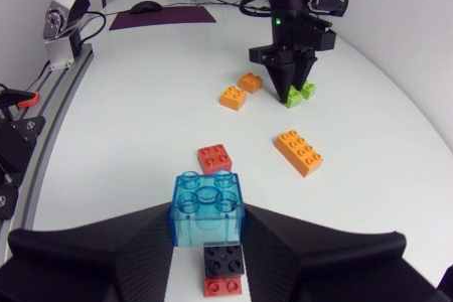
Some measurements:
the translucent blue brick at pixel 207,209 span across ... 3.2 centimeters
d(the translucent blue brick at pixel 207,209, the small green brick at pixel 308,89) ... 37.2 centimeters
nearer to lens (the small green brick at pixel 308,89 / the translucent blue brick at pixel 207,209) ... the translucent blue brick
